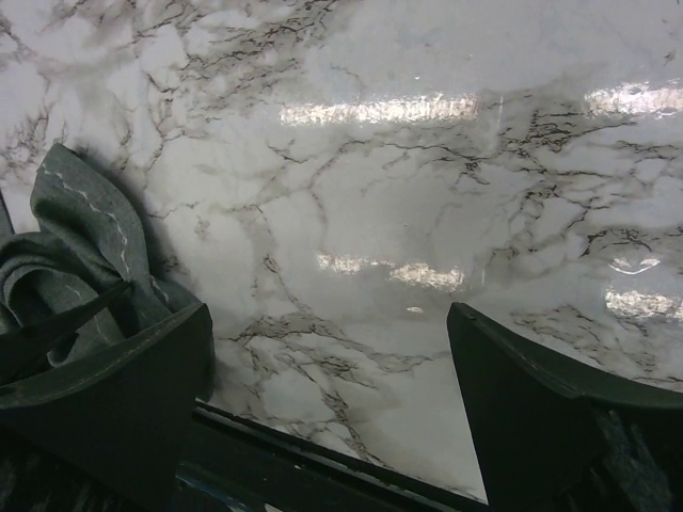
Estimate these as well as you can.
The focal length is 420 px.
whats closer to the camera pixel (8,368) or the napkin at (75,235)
pixel (8,368)

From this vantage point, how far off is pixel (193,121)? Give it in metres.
about 0.277 m

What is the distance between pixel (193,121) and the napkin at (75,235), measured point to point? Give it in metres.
about 0.136 m

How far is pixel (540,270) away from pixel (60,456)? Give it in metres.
about 0.192 m

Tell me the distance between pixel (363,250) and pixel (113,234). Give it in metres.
about 0.194 m

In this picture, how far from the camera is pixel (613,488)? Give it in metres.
about 0.063 m

